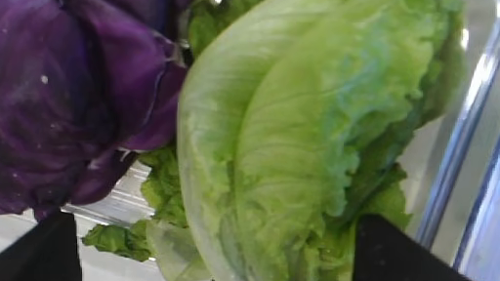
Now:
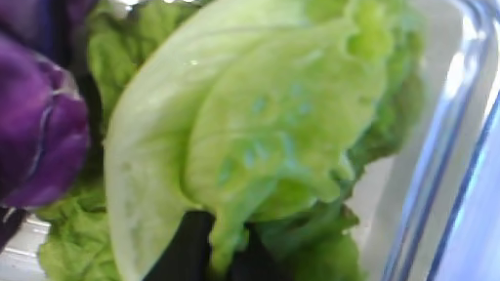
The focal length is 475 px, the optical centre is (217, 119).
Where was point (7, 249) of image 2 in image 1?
[113, 190]
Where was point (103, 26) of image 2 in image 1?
[201, 11]
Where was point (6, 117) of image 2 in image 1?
[129, 78]
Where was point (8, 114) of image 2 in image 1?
[130, 76]
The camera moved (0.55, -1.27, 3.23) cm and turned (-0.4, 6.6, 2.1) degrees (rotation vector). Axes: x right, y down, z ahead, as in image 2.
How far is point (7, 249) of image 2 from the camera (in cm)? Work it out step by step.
Match in image 1: (113, 190)
Lens distortion: small
With the camera's turn undone = (113, 190) rotated by (0.4, -6.6, -2.1) degrees = (57, 194)
Shift in y = 194 − 249 = -55 px
Pixels from centre = 194 − 119 = 75 px
Depth = (focal length × move down − pixels from centre × move ahead) / shift = (475 × (-1.27) − 75 × 3.23) / (-55) = (-603.25 − 242.25) / (-55) = -845.5 / (-55) = 15.4 cm
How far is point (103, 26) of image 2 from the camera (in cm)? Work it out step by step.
Match in image 1: (201, 11)
Lens distortion: small
With the camera's turn undone = (201, 11) rotated by (0.4, -6.6, -2.1) degrees = (142, 8)
Shift in x = 142 − 103 = 39 px
Pixels from centre = 142 − 217 = -75 px
Depth = (focal length × move right − pixels from centre × move ahead) / shift = (475 × 0.55 − (-75) × 3.23) / 39 = (261.25 − (-242.25)) / 39 = 503.5 / 39 = 12.9 cm
